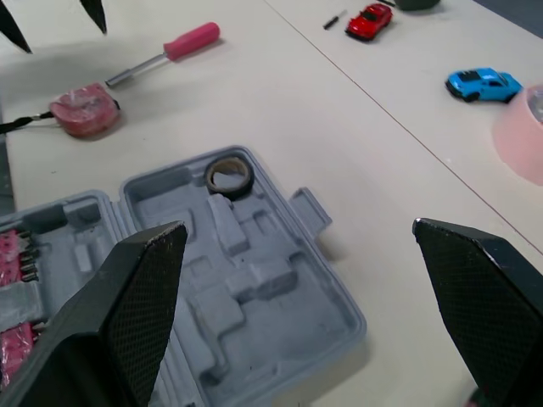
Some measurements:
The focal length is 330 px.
how far is the point at [133, 221] from the point at [141, 276] in real life
1. 0.21 metres 2. 0.37 metres 3. 0.12 metres
Answer: 1
Report the depth value at the point at [372, 359].
1. 0.15 metres 2. 0.22 metres
Answer: 2
How far back is the point at [133, 221] relative to the point at [482, 332], as seen by the camera?
1. 0.07 metres 2. 0.12 metres 3. 0.19 metres
Answer: 3
what depth is the point at [469, 113] at
1. 0.80 metres 2. 0.21 metres 3. 0.41 metres
Answer: 3
Now find how far the point at [249, 217] is from the point at [469, 113].
1. 1.07 metres 2. 0.32 metres 3. 0.58 metres
Answer: 2
what's the gap in depth from the point at [141, 276] to the point at [249, 217]
1. 0.39 metres 2. 0.06 metres 3. 0.11 metres 4. 0.21 metres
Answer: 4
